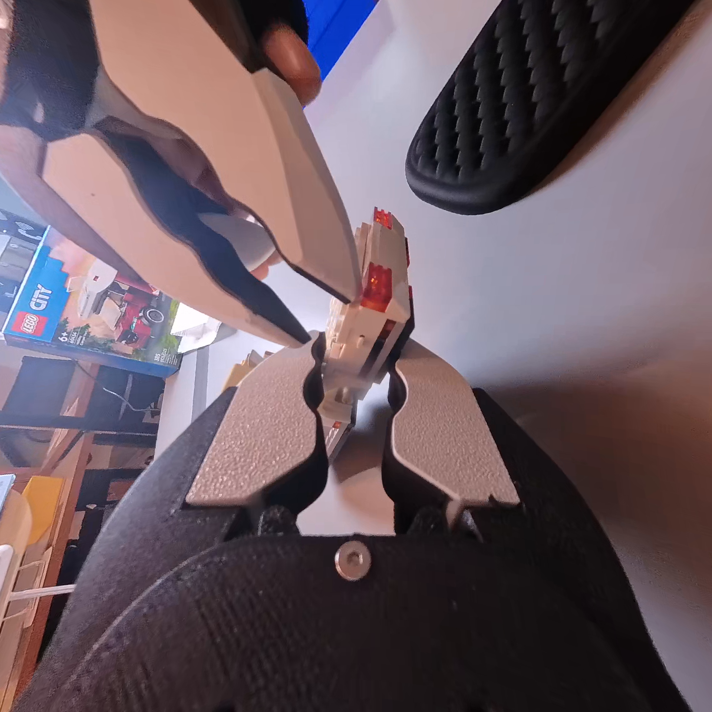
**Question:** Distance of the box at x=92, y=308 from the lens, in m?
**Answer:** 0.476m

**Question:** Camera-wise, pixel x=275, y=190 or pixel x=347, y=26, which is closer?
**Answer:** pixel x=275, y=190

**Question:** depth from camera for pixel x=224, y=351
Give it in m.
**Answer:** 0.437m

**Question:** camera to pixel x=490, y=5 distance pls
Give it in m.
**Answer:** 0.252m

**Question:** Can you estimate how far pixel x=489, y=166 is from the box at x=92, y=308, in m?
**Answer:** 0.582m

